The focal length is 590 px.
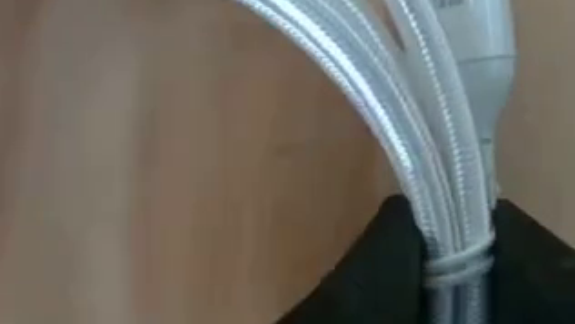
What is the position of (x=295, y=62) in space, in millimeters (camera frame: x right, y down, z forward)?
(2, -18, 107)

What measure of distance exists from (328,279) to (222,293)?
0.133ft

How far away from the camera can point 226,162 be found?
10.8cm

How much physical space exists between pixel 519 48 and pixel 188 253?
0.240 ft

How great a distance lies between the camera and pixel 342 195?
0.110m

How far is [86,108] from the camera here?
106 millimetres

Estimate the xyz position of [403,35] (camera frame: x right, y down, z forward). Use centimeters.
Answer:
(1.8, -2.0, 9.1)

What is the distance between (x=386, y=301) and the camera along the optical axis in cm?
6.9

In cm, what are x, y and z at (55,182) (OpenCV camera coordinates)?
(-3.8, 0.3, 10.8)

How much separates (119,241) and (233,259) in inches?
0.77

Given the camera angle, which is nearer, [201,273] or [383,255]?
[383,255]

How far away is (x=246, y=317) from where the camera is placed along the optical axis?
0.112 m

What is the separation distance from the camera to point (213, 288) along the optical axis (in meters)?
0.111

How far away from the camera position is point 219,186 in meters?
0.109

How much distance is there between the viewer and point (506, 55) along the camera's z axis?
0.097 metres

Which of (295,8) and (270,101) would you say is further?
(270,101)

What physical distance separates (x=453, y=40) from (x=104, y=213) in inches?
2.64

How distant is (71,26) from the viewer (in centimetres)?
10.4

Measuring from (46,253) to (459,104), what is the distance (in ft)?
0.242

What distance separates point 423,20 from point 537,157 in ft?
0.137

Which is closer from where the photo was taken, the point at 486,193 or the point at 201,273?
the point at 486,193
